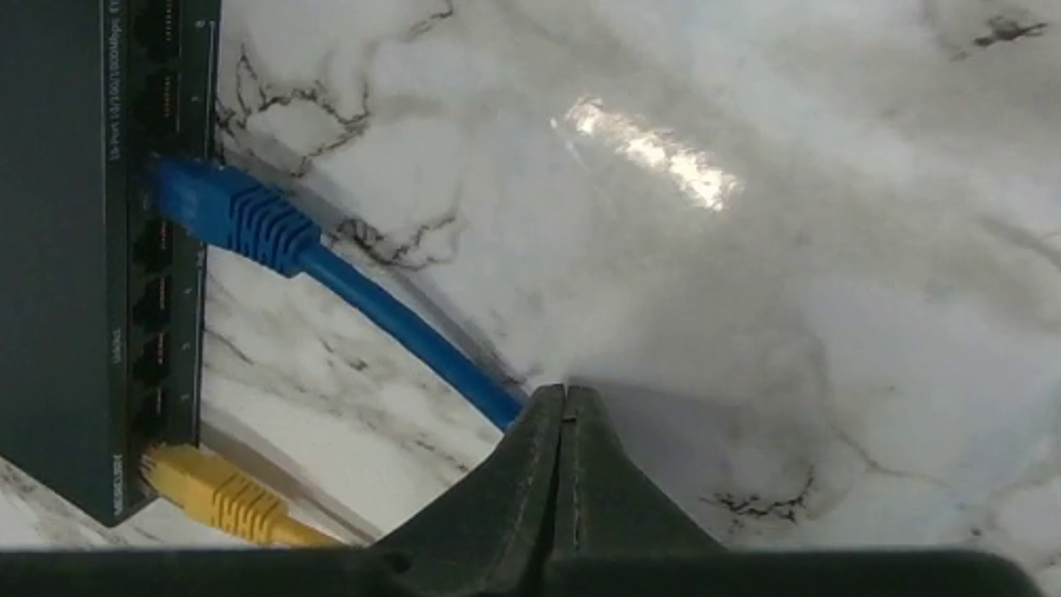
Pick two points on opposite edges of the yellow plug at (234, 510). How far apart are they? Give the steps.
Real size ≈ 1.3 cm
Edges: (222, 529), (255, 482)
Size in pixels = √((255 − 222)² + (529 − 482)²) = 57 px
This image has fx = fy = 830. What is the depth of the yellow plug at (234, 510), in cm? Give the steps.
Depth = focal length × real size ÷ size in pixels = 830 × 1.3 ÷ 57 = 18.9 cm
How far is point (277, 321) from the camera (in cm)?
17.7
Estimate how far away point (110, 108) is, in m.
0.146
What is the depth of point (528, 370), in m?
0.155
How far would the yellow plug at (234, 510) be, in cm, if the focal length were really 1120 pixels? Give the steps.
Depth = focal length × real size ÷ size in pixels = 1120 × 1.3 ÷ 57 = 25.5 cm
